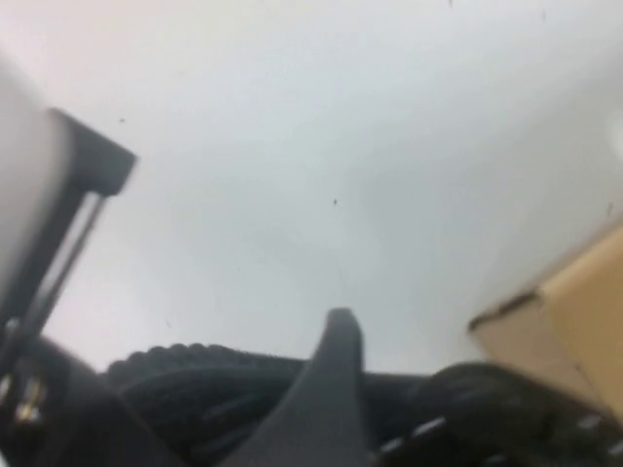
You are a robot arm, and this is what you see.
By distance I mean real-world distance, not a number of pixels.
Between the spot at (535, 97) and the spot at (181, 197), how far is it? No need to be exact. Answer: 28 cm.
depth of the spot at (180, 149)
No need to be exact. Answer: 45 cm.
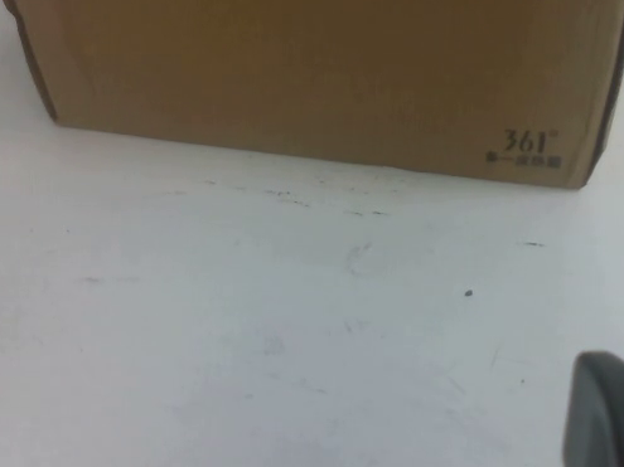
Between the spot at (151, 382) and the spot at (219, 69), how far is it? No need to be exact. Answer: 18 cm.
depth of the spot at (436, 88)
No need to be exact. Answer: 38 cm.
